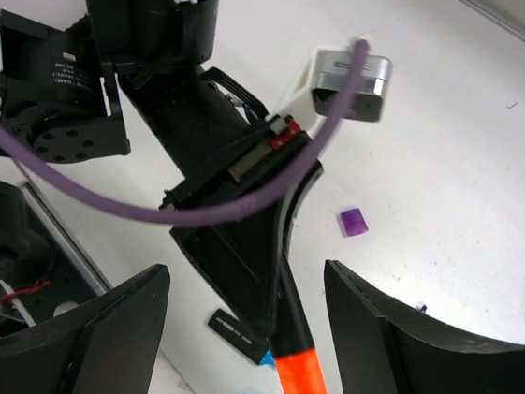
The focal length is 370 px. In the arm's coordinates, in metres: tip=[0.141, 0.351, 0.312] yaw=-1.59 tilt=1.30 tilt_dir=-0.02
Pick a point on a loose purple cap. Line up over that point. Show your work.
Loose purple cap: pixel (351, 223)
Going straight down, the gripper lands at: (252, 309)
Error right in the picture ≈ 0.114 m
Error up in the picture ≈ 0.141 m
Picture right, in the arm's axes = (cos(yaw), sin(yaw)) = (cos(-1.59), sin(-1.59)) = (-0.019, -1.000)
Picture up, in the arm's axes = (-sin(yaw), cos(yaw)) = (1.000, -0.019)
Move = error right × picture right + error up × picture up = 0.114 × (-0.019, -1.000) + 0.141 × (1.000, -0.019) = (0.139, -0.117) m
Target = tip + move = (0.141, 0.351) + (0.139, -0.117) = (0.280, 0.234) m
Length of the move = √(0.139² + (-0.117)²) = 0.182 m
Lined up to begin with (within 0.02 m)? 0.182 ≥ 0.02, so no
